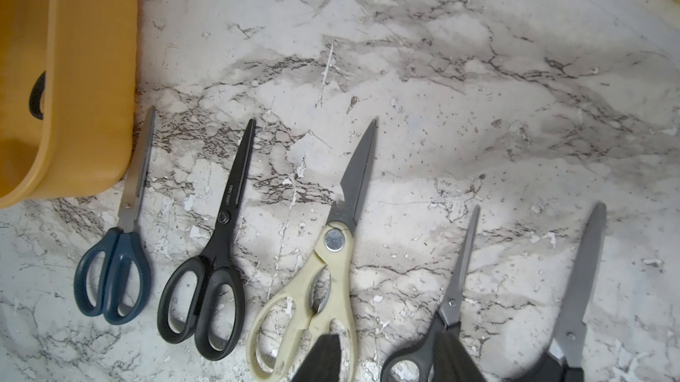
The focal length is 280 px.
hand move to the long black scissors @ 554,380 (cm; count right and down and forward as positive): [10.9, 8.9, 4.7]
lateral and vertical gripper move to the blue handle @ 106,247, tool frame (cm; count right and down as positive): [-22.8, 5.5]
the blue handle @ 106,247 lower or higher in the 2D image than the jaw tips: higher
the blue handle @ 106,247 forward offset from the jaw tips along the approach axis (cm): 12.6
